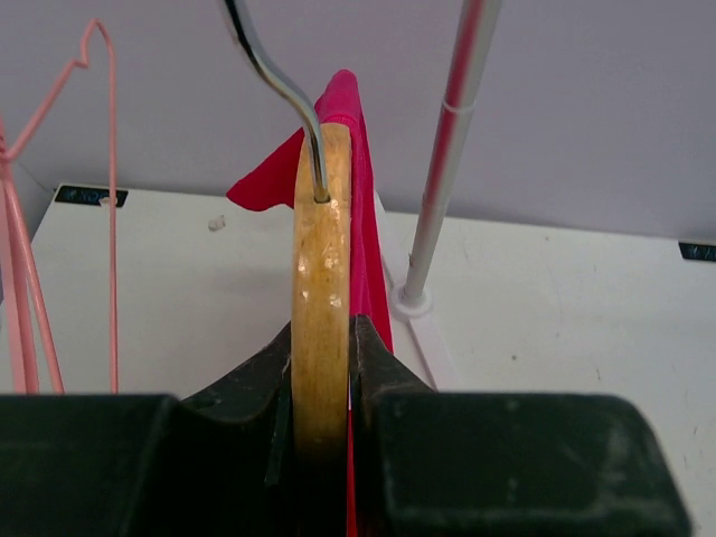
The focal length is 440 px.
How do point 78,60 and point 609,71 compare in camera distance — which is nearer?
point 609,71

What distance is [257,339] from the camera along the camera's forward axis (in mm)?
590

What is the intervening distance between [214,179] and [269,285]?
7.73 inches

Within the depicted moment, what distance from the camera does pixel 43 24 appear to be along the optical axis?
46.8cm

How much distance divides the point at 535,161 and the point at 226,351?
1.578 ft

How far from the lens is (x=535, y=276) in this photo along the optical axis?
0.642 metres

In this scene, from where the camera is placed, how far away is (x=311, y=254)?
0.293ft

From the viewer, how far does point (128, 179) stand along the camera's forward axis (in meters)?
0.696

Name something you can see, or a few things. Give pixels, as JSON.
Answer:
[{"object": "wooden hanger", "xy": [322, 281]}, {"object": "silver hook", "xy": [280, 84]}]

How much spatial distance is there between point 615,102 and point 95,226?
72.0 cm

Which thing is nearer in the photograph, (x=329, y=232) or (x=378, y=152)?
(x=329, y=232)

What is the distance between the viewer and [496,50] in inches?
17.68

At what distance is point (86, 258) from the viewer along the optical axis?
63.9cm

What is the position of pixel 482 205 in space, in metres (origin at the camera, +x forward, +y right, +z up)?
(0.669, 0.203, 0.103)

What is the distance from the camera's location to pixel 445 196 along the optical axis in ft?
1.209

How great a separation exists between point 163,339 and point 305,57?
39.8cm

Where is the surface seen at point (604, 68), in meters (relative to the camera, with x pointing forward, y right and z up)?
(0.454, 0.267, 0.213)
